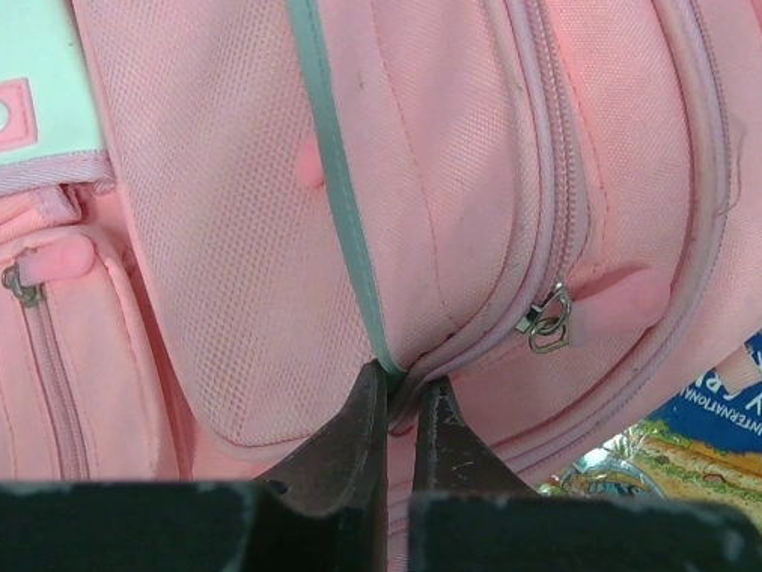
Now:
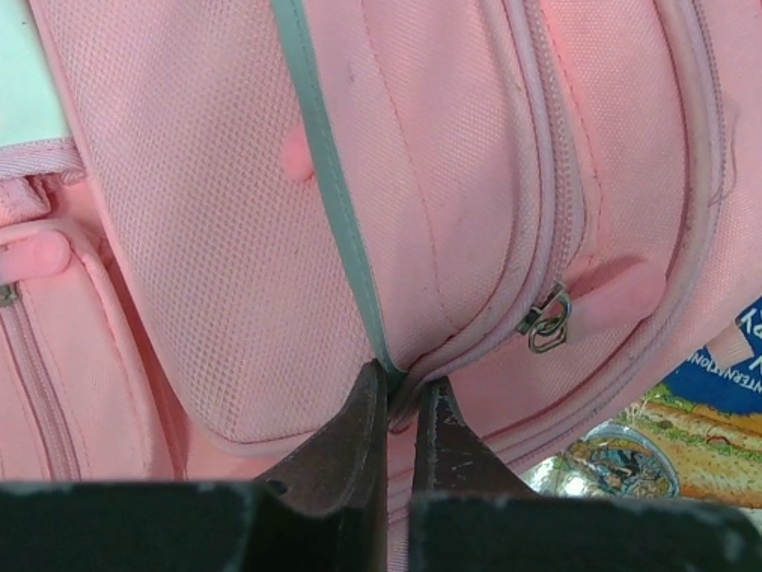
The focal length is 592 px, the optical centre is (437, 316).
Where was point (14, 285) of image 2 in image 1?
[40, 286]
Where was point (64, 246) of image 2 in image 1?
[88, 249]
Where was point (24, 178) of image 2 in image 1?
[59, 186]
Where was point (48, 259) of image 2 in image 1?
[73, 262]
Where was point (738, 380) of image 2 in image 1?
[735, 419]
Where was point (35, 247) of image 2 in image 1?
[62, 250]
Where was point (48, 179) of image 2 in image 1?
[81, 189]
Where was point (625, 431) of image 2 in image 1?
[623, 464]
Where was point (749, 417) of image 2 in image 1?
[744, 456]
